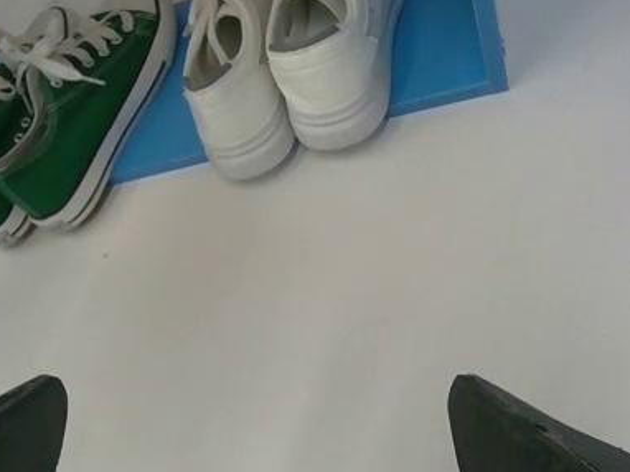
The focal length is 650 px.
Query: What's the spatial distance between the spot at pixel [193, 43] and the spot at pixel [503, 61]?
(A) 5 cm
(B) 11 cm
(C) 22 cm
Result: (C) 22 cm
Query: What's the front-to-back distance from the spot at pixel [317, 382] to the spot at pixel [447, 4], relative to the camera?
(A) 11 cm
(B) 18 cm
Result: (A) 11 cm
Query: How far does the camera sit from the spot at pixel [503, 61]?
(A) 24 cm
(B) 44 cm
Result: (B) 44 cm
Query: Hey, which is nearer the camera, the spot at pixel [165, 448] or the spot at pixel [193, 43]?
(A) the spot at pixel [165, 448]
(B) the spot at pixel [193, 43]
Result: (A) the spot at pixel [165, 448]
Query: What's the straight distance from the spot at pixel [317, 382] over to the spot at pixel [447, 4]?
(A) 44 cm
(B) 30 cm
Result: (B) 30 cm
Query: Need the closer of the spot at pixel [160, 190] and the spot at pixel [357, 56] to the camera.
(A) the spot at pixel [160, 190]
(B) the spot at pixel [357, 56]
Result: (B) the spot at pixel [357, 56]
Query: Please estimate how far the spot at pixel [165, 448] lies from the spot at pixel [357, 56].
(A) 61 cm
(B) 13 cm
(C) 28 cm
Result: (C) 28 cm
